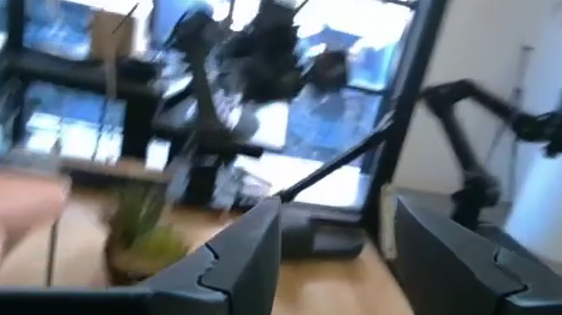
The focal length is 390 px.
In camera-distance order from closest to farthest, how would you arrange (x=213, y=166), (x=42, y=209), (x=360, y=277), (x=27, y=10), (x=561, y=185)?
(x=42, y=209) → (x=360, y=277) → (x=213, y=166) → (x=27, y=10) → (x=561, y=185)

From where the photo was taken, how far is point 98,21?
1.134 metres

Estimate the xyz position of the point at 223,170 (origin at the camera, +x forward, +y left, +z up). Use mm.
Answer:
(913, 132, -28)

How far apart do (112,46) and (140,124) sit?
24.7 cm

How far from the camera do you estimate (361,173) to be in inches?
33.82

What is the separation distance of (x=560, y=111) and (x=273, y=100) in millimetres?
556

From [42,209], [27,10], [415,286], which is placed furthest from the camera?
[27,10]

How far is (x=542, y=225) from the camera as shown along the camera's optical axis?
2538 mm

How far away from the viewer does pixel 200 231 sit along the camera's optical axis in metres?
0.698

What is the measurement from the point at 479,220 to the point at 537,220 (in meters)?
2.181

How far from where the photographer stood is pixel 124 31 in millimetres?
1134

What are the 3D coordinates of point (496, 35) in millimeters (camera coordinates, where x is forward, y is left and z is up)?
(2586, -1501, 851)

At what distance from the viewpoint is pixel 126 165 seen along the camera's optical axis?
0.871m

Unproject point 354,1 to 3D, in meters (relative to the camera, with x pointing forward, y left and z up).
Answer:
(3.066, -0.594, 1.257)

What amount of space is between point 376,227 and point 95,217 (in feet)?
1.735

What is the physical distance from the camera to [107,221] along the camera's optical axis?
522 mm

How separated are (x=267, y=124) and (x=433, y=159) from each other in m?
2.189

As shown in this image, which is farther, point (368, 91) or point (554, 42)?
point (368, 91)

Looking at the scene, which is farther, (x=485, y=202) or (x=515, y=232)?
(x=515, y=232)

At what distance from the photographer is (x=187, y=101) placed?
48.11 inches

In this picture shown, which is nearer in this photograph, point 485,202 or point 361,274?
point 361,274

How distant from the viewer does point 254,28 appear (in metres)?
0.571

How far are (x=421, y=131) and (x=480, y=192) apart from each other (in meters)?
2.227
